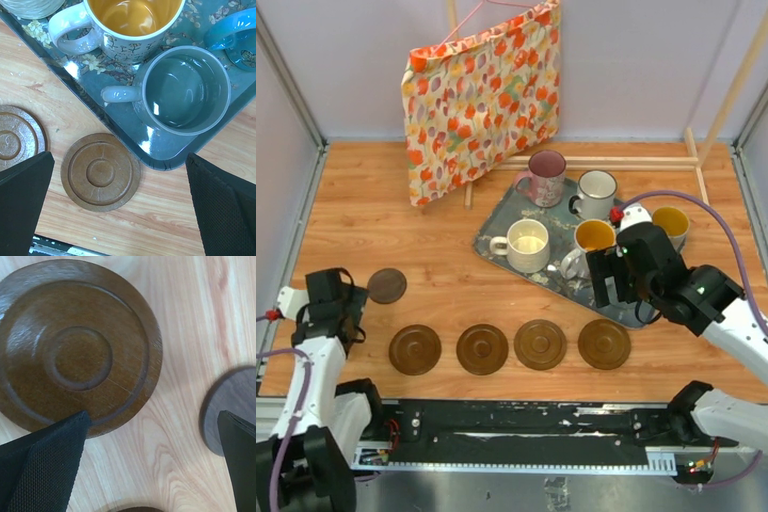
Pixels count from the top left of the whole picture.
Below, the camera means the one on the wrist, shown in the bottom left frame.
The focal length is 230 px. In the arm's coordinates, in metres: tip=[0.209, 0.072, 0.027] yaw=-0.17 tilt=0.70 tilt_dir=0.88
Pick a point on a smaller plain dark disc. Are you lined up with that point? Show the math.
Smaller plain dark disc: pixel (241, 402)
Going straight down, the gripper lands at: (141, 406)
Gap right in the image ≈ 0.096 m
Gap up in the image ≈ -0.012 m
Image right, in the arm's axes = (cos(yaw), sin(yaw)) = (cos(-0.17), sin(-0.17)) = (0.986, -0.169)
Image up, in the arm's axes = (-sin(yaw), cos(yaw)) = (0.169, 0.986)
Move = gap right × image right + gap up × image up = 0.096 × (0.986, -0.169) + (-0.012) × (0.169, 0.986) = (0.093, -0.028) m
New position = tip + move = (0.209, 0.072) + (0.093, -0.028) = (0.302, 0.044) m
Distance to move = √(0.093² + (-0.028)²) = 0.097 m
Lined up (within 0.02 m)? 0.097 ≥ 0.02, so no
